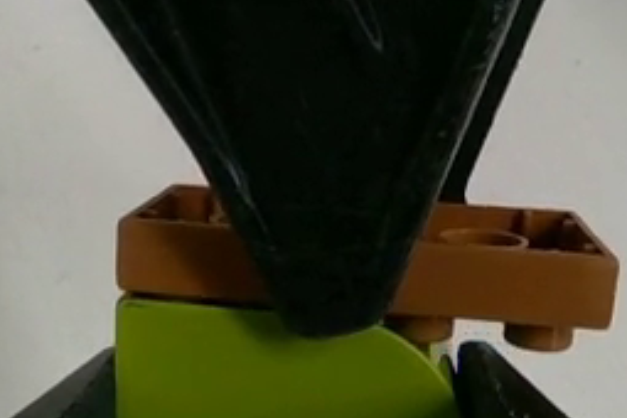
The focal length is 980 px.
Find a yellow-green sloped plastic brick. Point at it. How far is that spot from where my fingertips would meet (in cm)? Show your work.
Where the fingertips would meet: pixel (300, 368), depth ≈ 14.9 cm
Yellow-green sloped plastic brick: pixel (276, 379), depth ≈ 12.7 cm
Ahead = object depth − fingertip depth = 12.7 − 14.9 = -2.2 cm
Right of the fingertips ≈ -0.2 cm
Down from the fingertips ≈ -0.1 cm
Total distance = √(ahead² + right² + down²) = √((-2.2)² + (-0.2)² + (-0.1)²) = 2.2 cm
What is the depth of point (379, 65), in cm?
10.0
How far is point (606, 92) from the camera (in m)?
0.405
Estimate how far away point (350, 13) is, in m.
0.097
